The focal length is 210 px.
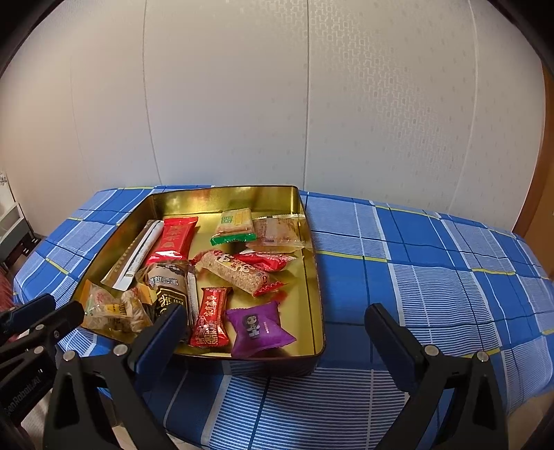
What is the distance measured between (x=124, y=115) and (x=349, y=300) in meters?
0.66

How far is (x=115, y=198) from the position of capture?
1.510ft

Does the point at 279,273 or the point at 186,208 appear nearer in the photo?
the point at 279,273

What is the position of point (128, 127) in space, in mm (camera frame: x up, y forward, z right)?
(309, 412, -404)

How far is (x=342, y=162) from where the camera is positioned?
41.4 cm

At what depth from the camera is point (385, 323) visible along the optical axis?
0.08 meters

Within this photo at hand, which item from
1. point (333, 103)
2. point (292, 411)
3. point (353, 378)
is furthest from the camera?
point (333, 103)

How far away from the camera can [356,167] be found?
0.41m

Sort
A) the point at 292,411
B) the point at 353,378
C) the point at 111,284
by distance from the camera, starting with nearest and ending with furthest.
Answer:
the point at 292,411 < the point at 353,378 < the point at 111,284

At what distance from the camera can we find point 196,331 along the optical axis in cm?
18.2

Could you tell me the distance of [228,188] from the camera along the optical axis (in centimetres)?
34.3

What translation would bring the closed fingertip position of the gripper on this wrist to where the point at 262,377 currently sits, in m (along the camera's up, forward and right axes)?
(-0.085, 0.031, -0.013)

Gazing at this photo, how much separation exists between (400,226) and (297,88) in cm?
32.8

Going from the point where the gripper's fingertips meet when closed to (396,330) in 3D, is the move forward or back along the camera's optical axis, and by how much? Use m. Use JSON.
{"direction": "back", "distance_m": 0.054}

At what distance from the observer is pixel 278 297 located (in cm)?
23.2

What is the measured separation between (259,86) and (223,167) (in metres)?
0.20

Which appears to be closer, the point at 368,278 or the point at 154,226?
the point at 368,278

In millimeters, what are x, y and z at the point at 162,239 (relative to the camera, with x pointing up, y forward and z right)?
(2, 282, -167)

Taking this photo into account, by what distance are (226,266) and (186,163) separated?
1.194 ft

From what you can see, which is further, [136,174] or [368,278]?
[136,174]

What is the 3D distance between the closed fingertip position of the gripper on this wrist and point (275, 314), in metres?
0.06

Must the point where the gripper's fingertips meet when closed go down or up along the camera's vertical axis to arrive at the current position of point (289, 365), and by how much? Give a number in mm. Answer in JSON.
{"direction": "down", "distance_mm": 56}

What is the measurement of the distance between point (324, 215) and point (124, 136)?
573 mm

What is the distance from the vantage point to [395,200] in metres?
0.44

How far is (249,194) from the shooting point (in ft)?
1.14

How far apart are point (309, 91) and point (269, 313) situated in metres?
0.39

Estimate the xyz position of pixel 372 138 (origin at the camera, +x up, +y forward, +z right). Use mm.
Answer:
(210, 367, 196)
